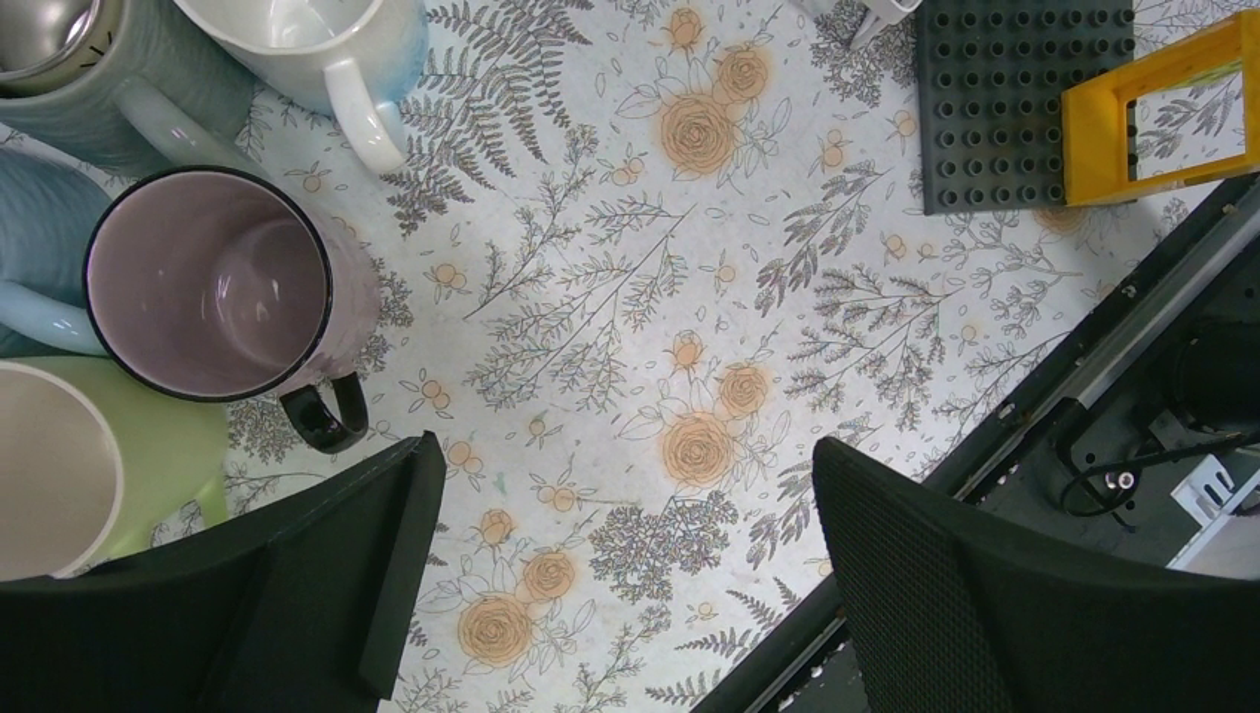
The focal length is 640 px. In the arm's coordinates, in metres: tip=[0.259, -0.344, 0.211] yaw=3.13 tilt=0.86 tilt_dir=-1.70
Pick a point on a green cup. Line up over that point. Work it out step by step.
Green cup: at (155, 461)
Going straight down, the gripper lands at: (577, 390)
Gap right in the image ≈ -0.168 m
Gap up in the image ≈ -0.022 m
Image right, in the arm's axes = (cos(yaw), sin(yaw)) = (cos(3.13), sin(3.13)) = (-1.000, 0.012)
Image up, in the arm's axes = (-sin(yaw), cos(yaw)) = (-0.012, -1.000)
Move = gap right · image right + gap up · image up = -0.168 · (-1.000, 0.012) + (-0.022) · (-0.012, -1.000) = (0.168, 0.020) m
Goal = tip + move = (0.259, -0.344) + (0.168, 0.020) = (0.427, -0.324) m
Length of the move = √(0.168² + 0.020²) = 0.169 m
Lined up before moving (within 0.02 m)? 0.169 ≥ 0.02, so no
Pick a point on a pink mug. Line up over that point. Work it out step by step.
Pink mug: at (234, 290)
Going straight down, the gripper lands at: (577, 390)
Gap right in the image ≈ -0.173 m
Gap up in the image ≈ 0.051 m
Image right, in the arm's axes = (cos(yaw), sin(yaw)) = (cos(3.13), sin(3.13)) = (-1.000, 0.012)
Image up, in the arm's axes = (-sin(yaw), cos(yaw)) = (-0.012, -1.000)
Move = gap right · image right + gap up · image up = -0.173 · (-1.000, 0.012) + 0.051 · (-0.012, -1.000) = (0.172, -0.053) m
Goal = tip + move = (0.259, -0.344) + (0.172, -0.053) = (0.431, -0.397) m
Length of the move = √(0.172² + (-0.053)²) = 0.180 m
Lined up before moving (within 0.02 m)? 0.180 ≥ 0.02, so no
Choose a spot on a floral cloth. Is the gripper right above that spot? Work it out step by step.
Floral cloth: at (684, 297)
Going straight down, the gripper lands at: (577, 390)
Gap right in the image ≈ 0.058 m
Gap up in the image ≈ 0.051 m
Image right, in the arm's axes = (cos(yaw), sin(yaw)) = (cos(3.13), sin(3.13)) = (-1.000, 0.012)
Image up, in the arm's axes = (-sin(yaw), cos(yaw)) = (-0.012, -1.000)
Move = gap right · image right + gap up · image up = 0.058 · (-1.000, 0.012) + 0.051 · (-0.012, -1.000) = (-0.059, -0.050) m
Goal = tip + move = (0.259, -0.344) + (-0.059, -0.050) = (0.200, -0.394) m
Length of the move = √((-0.059)² + (-0.050)²) = 0.077 m
Lined up (within 0.02 m)? 0.077 ≥ 0.02, so no
